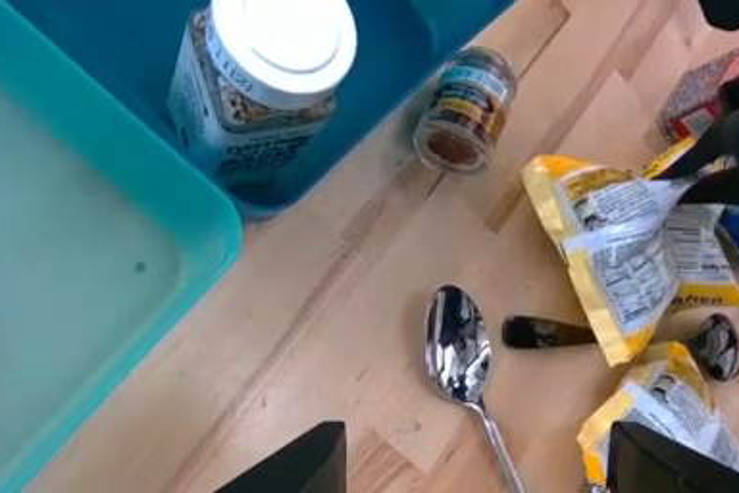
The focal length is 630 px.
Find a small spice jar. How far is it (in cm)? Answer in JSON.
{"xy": [462, 122], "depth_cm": 30.2}
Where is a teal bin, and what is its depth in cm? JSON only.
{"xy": [22, 233], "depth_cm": 24.5}
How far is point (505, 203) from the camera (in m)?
0.355
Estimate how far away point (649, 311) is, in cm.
34.2
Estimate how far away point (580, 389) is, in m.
0.368
